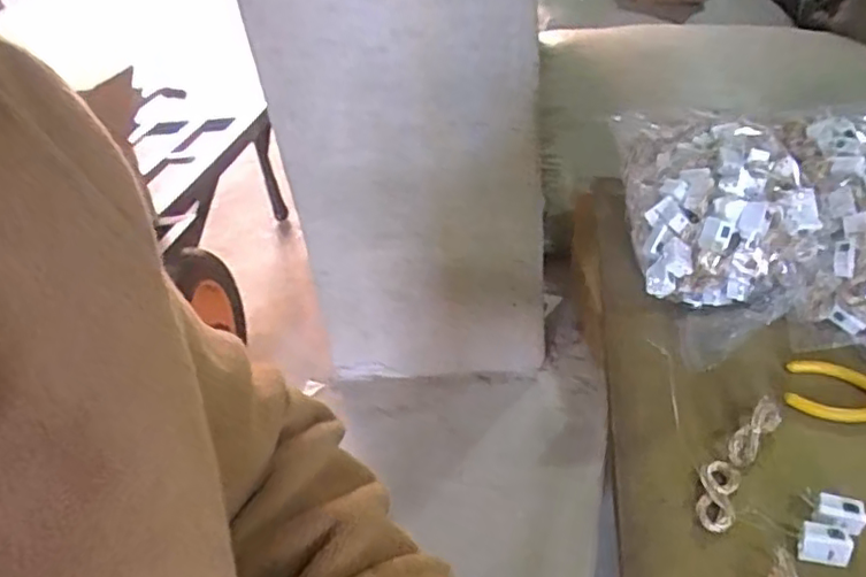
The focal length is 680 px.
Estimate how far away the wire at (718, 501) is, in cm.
41.3
